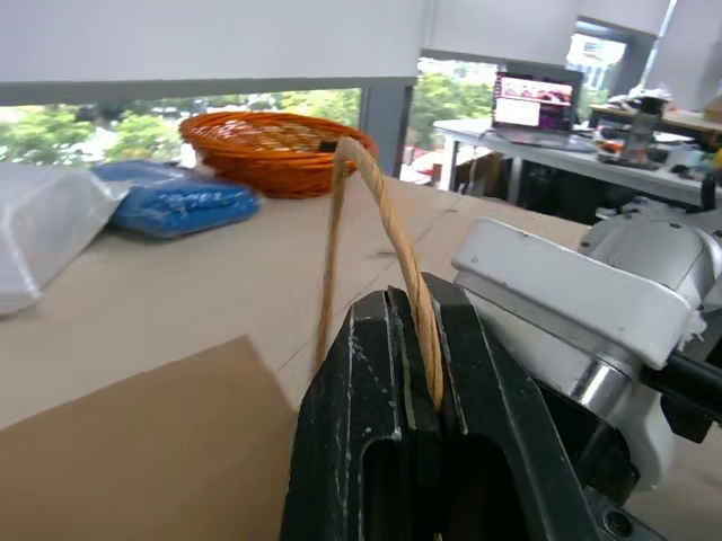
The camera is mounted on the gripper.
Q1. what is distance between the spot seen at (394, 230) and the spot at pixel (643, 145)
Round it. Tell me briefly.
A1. Looks like 146 centimeters.

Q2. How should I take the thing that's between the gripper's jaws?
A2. Open the jaws first, then lift it gently.

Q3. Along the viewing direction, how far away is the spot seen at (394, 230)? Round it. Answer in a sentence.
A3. It's roughly 8 centimeters from the lens.

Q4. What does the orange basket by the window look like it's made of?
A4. Wicker

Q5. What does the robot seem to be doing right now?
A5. It is holding a piece of tan cord or rope in its gripper.

